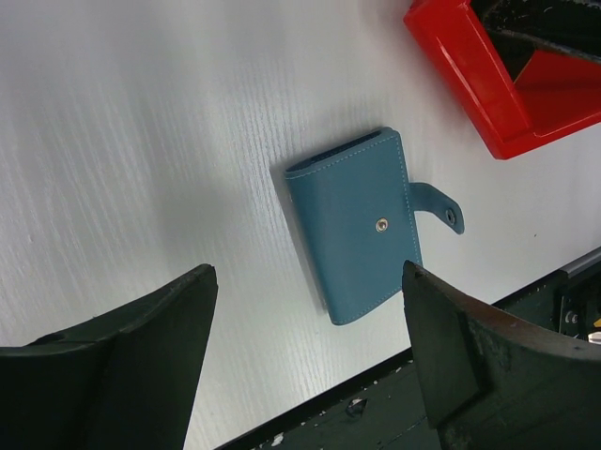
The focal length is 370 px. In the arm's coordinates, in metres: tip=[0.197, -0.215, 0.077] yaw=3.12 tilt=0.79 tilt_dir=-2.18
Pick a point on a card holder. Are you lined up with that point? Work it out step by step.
Card holder: pixel (355, 201)
Where the gripper would land if lowered straight down: (252, 236)
Gap right in the picture ≈ 0.057 m
Gap up in the picture ≈ 0.017 m
Picture right, in the arm's axes = (cos(yaw), sin(yaw)) = (cos(3.12), sin(3.12)) = (-1.000, 0.022)
Picture up, in the arm's axes = (-sin(yaw), cos(yaw)) = (-0.022, -1.000)
Move = gap right × picture right + gap up × picture up = 0.057 × (-1.000, 0.022) + 0.017 × (-0.022, -1.000) = (-0.057, -0.016) m
Goal = tip + move = (0.197, -0.215) + (-0.057, -0.016) = (0.140, -0.231) m
Distance to move = √((-0.057)² + (-0.016)²) = 0.059 m
Lined up (within 0.02 m)? 0.059 ≥ 0.02, so no
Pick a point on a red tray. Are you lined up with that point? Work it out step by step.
Red tray: pixel (554, 100)
Where the gripper would land if lowered straight down: (252, 236)
Gap right in the picture ≈ 0.182 m
Gap up in the picture ≈ 0.075 m
Picture right, in the arm's axes = (cos(yaw), sin(yaw)) = (cos(3.12), sin(3.12)) = (-1.000, 0.022)
Picture up, in the arm's axes = (-sin(yaw), cos(yaw)) = (-0.022, -1.000)
Move = gap right × picture right + gap up × picture up = 0.182 × (-1.000, 0.022) + 0.075 × (-0.022, -1.000) = (-0.184, -0.071) m
Goal = tip + move = (0.197, -0.215) + (-0.184, -0.071) = (0.013, -0.286) m
Distance to move = √((-0.184)² + (-0.071)²) = 0.197 m
Lined up (within 0.02 m)? 0.197 ≥ 0.02, so no
